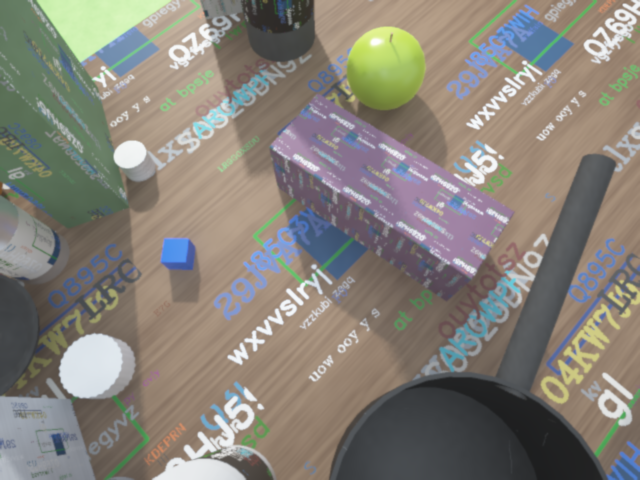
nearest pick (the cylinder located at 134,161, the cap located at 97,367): cap
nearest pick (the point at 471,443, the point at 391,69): point at 471,443
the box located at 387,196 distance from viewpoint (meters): 0.349
